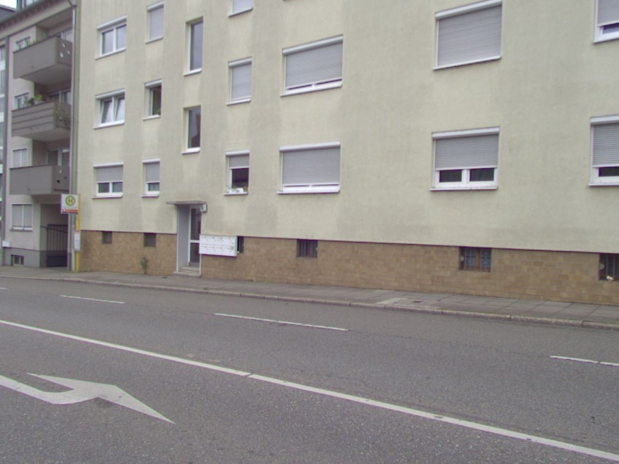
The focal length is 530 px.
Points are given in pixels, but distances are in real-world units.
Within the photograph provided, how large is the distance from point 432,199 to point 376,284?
2.66 meters

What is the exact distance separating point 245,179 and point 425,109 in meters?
7.35

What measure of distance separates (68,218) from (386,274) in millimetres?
18817

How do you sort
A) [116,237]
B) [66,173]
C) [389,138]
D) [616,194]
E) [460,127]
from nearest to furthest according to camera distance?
[616,194], [460,127], [389,138], [116,237], [66,173]

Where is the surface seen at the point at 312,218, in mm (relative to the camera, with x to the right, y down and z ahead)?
(81, -372, 15418)

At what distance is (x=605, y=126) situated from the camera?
36.8ft

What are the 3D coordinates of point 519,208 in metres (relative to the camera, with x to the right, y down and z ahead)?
(4.65, -0.51, 12.09)

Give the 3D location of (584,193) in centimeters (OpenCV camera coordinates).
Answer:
(568, -78, 1131)

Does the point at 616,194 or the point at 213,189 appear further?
the point at 213,189

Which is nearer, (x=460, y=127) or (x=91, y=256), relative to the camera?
(x=460, y=127)

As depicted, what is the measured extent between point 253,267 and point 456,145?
7.22 metres

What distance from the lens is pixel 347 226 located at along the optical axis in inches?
580

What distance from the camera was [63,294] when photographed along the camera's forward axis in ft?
47.5

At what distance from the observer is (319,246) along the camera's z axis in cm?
1533

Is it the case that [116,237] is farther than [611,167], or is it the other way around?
[116,237]

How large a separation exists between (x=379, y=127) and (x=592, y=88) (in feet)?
16.1

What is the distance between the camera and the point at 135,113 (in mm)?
20562

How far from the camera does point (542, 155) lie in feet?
38.7

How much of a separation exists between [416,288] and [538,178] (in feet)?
12.5

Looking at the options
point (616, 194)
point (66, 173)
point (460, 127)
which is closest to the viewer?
point (616, 194)

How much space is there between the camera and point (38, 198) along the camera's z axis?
995 inches

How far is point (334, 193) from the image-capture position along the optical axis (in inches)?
588

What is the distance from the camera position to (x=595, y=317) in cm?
958
